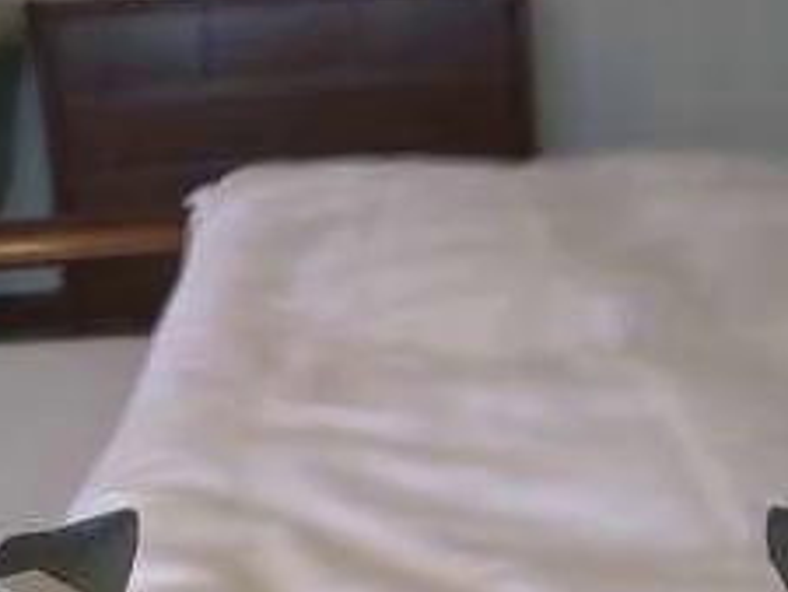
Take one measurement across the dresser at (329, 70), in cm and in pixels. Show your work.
Physical size ≈ 112.0 cm
Edges: (43, 113), (525, 42)
Size in the image = √((525 − 43)² + (113 − 42)²) = 487 px
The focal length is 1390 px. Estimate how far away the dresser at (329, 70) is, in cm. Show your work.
Depth = focal length × physical size / size in the image = 1390 × 112.0 / 487 = 319.7 cm
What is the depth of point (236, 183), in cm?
173.0
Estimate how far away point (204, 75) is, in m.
3.18
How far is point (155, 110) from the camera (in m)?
3.19
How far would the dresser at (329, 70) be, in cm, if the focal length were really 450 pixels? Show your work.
Depth = focal length × physical size / size in the image = 450 × 112.0 / 487 = 103.5 cm
